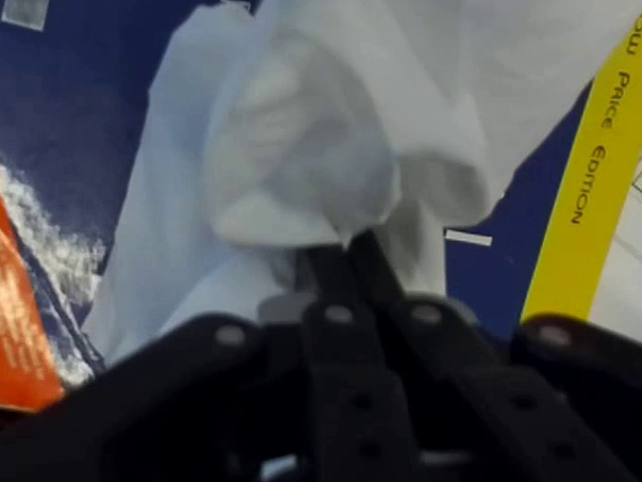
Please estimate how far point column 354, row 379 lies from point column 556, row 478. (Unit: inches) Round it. 1 inch
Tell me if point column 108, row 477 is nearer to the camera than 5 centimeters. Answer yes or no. No
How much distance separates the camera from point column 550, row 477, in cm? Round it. 9 centimeters
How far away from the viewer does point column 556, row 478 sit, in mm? 91 millimeters
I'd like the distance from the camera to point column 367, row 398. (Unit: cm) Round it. 10 centimeters
